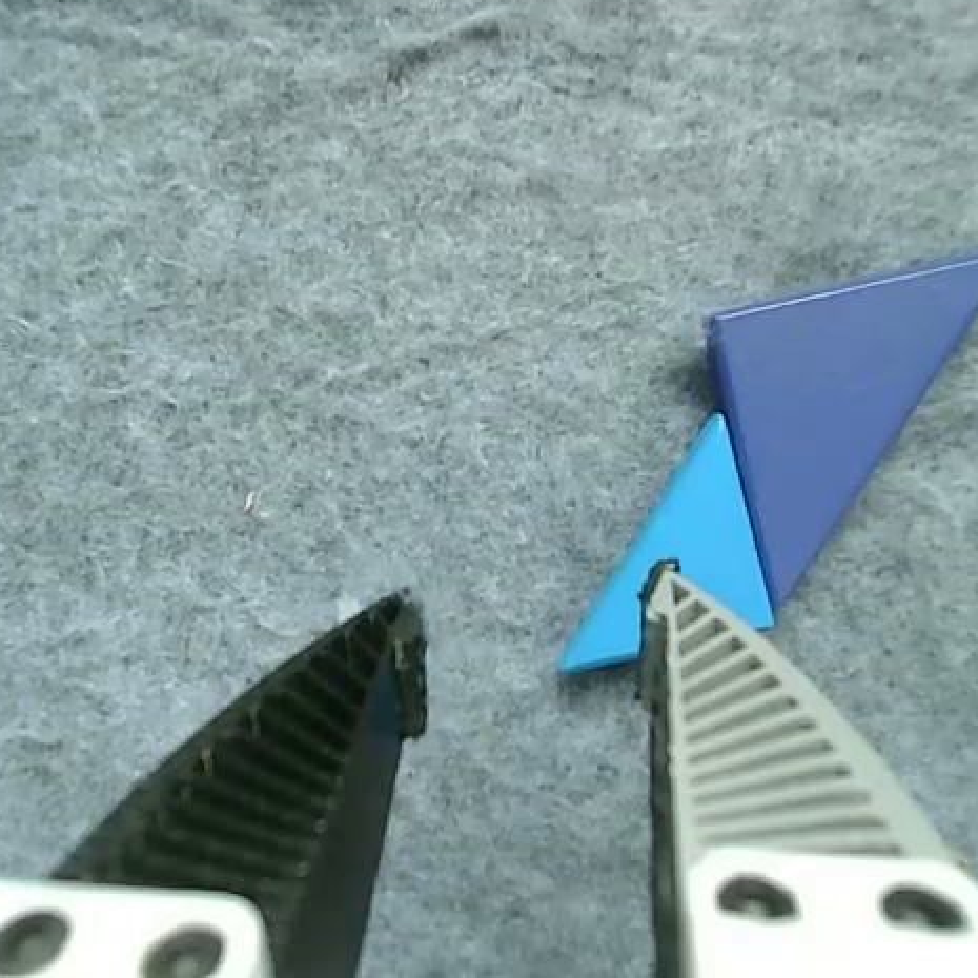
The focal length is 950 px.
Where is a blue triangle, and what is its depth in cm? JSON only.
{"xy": [823, 373], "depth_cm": 14.6}
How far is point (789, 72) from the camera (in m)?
0.15
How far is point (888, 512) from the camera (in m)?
0.15
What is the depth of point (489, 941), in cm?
15.9
